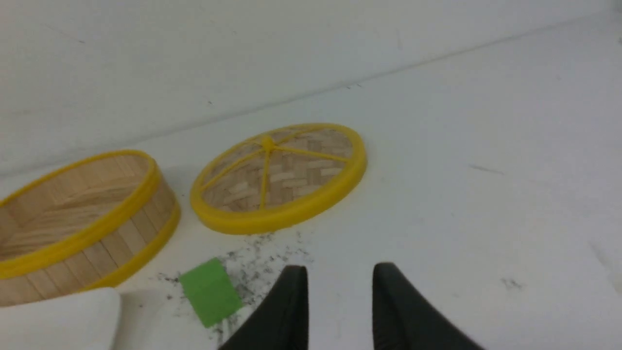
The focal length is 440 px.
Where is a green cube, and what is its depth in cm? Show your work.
Pixel: (210, 292)
Edges: (196, 267), (224, 318)
Apparent span = √((224 - 196)² + (318 - 267)²) = 58 px
Physical span ≈ 4.8 cm
Depth = focal length · physical span / apparent span = 440 · 4.8 / 58 = 36.4 cm
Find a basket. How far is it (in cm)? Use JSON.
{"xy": [104, 196], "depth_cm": 57.1}
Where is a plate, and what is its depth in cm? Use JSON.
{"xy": [70, 322], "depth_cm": 39.8}
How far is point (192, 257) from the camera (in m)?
0.451
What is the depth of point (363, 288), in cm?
35.1
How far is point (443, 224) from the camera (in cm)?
38.7
